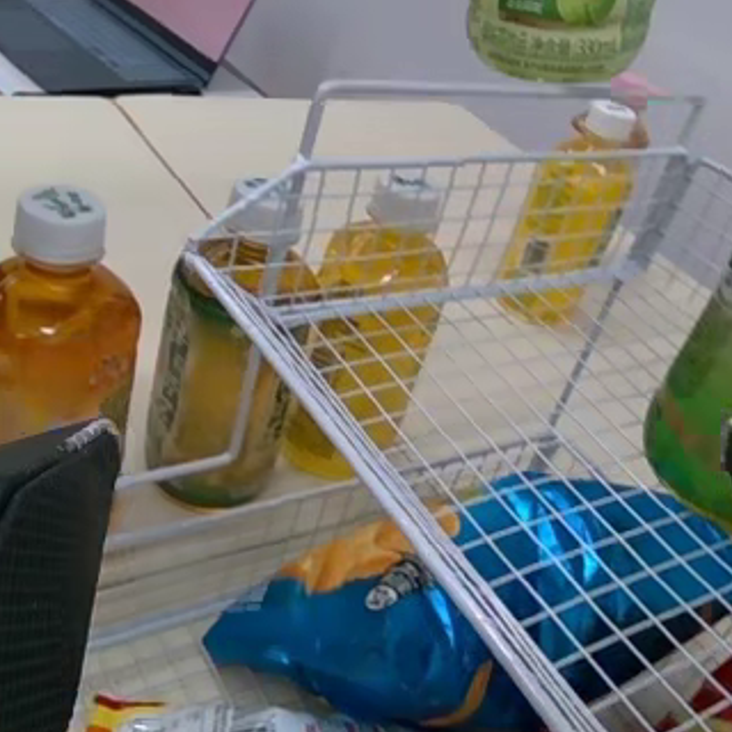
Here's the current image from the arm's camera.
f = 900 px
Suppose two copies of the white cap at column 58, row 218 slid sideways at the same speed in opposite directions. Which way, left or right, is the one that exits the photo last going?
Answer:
right
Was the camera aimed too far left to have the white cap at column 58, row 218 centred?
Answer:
no
